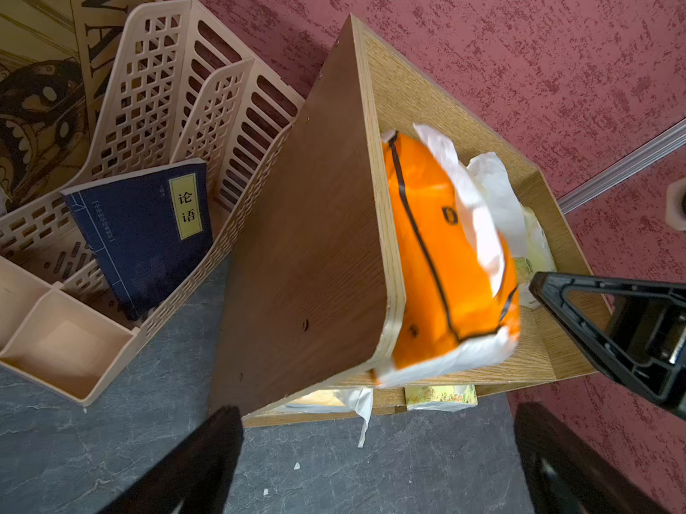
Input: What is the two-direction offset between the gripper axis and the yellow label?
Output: 0.237 m to the left and 0.001 m up
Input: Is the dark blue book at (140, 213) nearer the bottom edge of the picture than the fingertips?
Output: no
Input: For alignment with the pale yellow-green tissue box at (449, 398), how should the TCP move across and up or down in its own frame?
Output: 0.086 m to the right and 0.221 m down
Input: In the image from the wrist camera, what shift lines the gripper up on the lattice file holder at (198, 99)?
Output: 0.188 m to the left and 0.088 m up
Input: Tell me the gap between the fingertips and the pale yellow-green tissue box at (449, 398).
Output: 0.298 m
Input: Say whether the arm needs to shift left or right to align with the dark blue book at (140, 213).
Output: left
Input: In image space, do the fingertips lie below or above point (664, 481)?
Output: above
